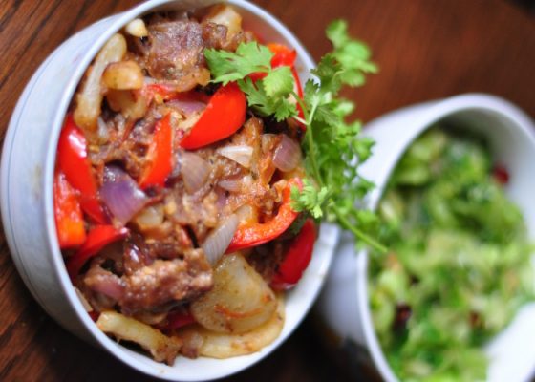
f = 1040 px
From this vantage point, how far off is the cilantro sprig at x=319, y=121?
0.435 meters
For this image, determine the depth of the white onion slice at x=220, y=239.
0.402 meters
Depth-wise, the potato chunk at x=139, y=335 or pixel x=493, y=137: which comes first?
the potato chunk at x=139, y=335
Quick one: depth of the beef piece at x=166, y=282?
0.391 meters
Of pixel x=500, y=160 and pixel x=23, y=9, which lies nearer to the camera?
pixel x=23, y=9
